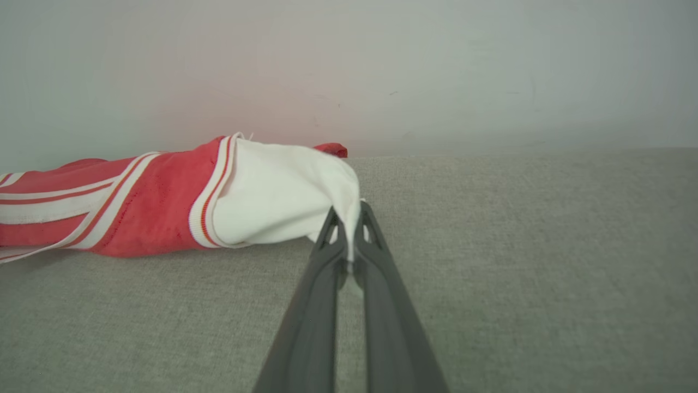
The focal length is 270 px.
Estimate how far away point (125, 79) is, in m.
0.330
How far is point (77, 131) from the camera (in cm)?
40.0
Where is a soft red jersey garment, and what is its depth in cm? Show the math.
Pixel: (122, 208)
Endpoints: (113, 161), (124, 256)
Apparent size = sqrt((124 - 113)^2 + (256 - 161)^2) = 96 px
True size ≈ 6.8 cm
Depth = focal length * true size / apparent size = 270 * 6.8 / 96 = 19.1 cm
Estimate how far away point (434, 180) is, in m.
0.209
